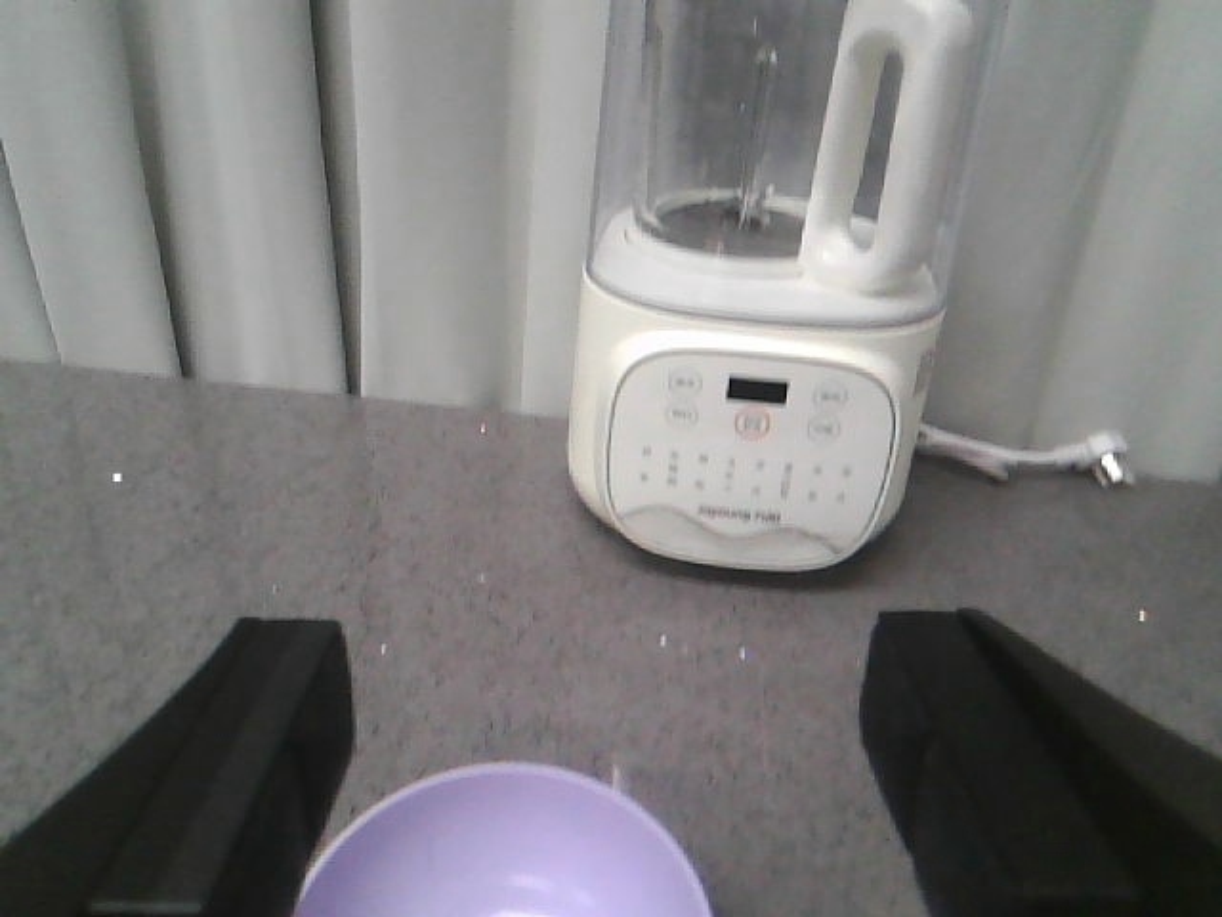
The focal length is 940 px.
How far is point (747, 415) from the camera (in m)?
0.485
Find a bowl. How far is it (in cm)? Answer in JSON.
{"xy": [485, 839], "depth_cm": 35.1}
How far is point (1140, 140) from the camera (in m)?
0.606
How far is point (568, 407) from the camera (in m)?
0.708
